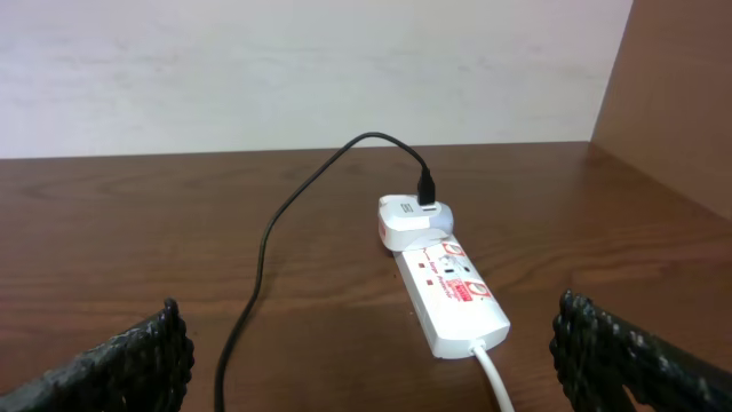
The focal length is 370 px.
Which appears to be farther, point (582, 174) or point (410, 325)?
point (582, 174)

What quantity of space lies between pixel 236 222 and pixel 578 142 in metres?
0.616

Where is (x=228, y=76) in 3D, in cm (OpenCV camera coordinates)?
(-19.4, -18.5, 53.3)

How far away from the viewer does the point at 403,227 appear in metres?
0.341

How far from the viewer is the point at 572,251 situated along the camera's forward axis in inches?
15.83

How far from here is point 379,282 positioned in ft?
1.147

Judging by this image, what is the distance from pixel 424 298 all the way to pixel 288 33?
0.415 meters

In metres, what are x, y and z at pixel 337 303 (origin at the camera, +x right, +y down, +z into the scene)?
(-0.022, 0.087, 0.325)

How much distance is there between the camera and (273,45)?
20.62 inches

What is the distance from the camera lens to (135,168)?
1.732 ft

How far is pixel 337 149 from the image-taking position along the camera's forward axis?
0.619 m

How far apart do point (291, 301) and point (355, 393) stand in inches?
3.99

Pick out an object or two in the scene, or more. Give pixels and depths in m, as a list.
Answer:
- socket [451,285]: 0.311 m
- wooden side panel [676,93]: 0.518 m

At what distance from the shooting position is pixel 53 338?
0.284 meters

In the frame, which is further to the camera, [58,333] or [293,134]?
[293,134]

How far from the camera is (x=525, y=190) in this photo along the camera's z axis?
51.8 cm

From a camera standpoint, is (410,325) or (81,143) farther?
(81,143)

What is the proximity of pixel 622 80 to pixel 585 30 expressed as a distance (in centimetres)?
10.7
